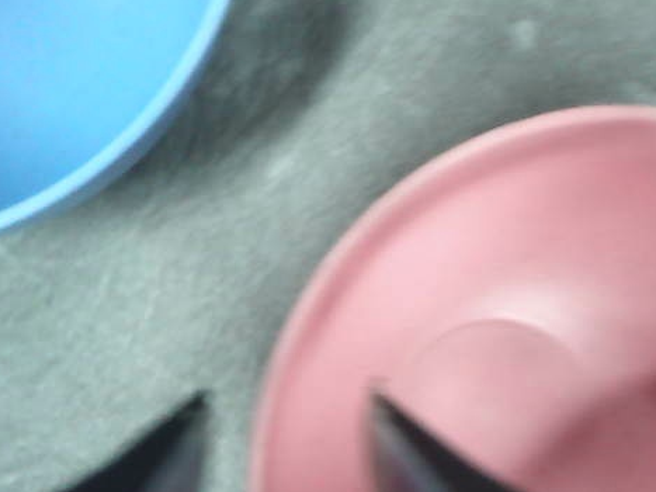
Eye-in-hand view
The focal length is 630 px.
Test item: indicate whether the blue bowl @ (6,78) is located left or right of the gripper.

Left

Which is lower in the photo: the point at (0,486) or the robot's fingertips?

The point at (0,486)

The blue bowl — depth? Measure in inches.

Roughly 7.1 in

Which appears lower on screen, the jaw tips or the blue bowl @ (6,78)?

The jaw tips

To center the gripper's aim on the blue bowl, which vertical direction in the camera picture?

Up

